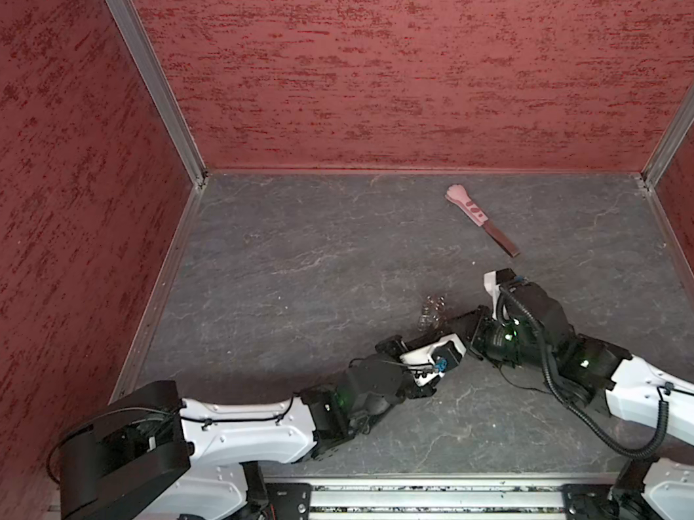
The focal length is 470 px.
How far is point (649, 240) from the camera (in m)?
1.114
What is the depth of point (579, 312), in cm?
98.8
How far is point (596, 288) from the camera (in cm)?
102.5
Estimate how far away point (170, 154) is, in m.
1.159
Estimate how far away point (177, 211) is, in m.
1.201
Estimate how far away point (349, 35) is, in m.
0.974
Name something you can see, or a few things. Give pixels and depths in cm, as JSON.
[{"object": "aluminium front rail", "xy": [343, 510], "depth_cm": 76.4}, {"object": "pink handled knife", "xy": [456, 194], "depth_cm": 115.1}]
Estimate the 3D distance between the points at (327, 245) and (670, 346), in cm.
74.5
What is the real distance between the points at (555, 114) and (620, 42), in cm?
20.3
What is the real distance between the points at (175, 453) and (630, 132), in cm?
115.3
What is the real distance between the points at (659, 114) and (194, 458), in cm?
116.9
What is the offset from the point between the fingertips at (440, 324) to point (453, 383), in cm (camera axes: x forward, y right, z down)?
10.1, 3.2, 13.3
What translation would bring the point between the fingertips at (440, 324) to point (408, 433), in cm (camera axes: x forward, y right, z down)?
4.7, -5.3, 20.2
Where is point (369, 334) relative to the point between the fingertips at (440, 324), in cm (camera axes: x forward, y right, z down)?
16.5, -12.9, 5.7
